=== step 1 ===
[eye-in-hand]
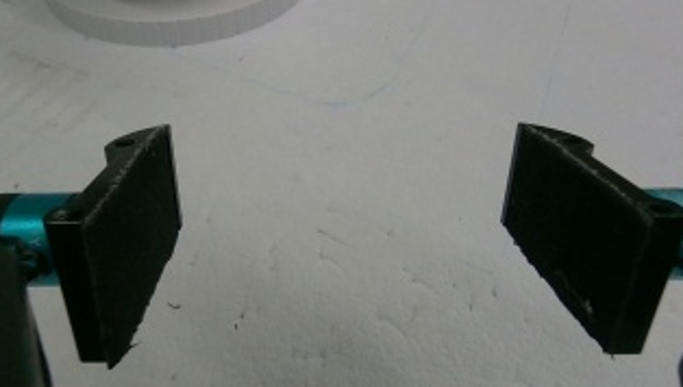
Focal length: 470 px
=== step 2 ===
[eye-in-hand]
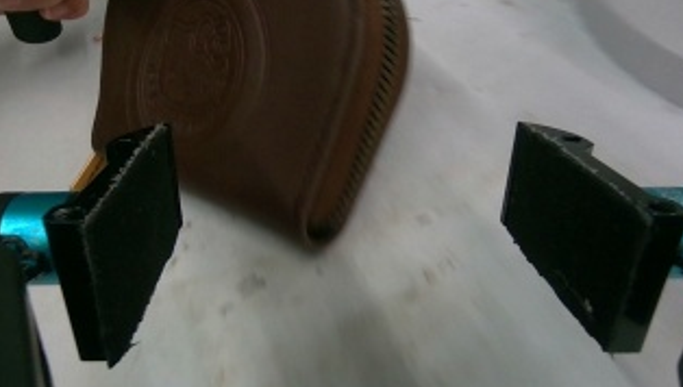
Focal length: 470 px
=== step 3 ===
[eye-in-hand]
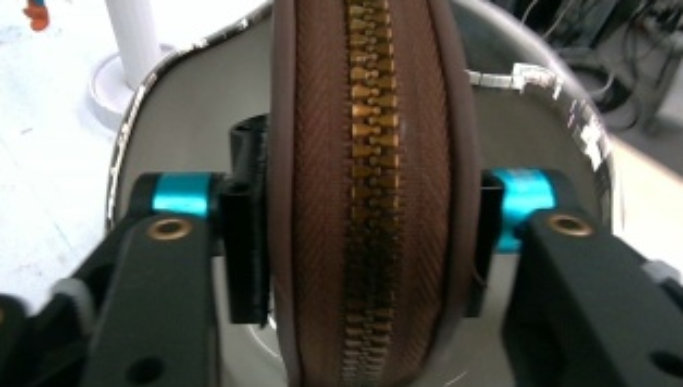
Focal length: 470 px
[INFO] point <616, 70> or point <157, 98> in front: point <157, 98>
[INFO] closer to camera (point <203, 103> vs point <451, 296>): point <451, 296>
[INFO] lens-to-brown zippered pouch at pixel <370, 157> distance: 72 mm
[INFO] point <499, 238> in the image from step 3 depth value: 92 mm
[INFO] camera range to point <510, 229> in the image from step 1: 122 mm
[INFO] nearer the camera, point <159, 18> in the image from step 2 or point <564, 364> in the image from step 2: point <564, 364> in the image from step 2
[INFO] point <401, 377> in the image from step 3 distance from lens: 87 mm
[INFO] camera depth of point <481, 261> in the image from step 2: 125 mm
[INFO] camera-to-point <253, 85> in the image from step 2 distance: 146 mm
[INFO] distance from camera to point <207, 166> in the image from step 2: 156 mm
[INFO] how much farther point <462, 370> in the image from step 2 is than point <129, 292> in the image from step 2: 28 mm
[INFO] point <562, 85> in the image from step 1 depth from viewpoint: 238 mm
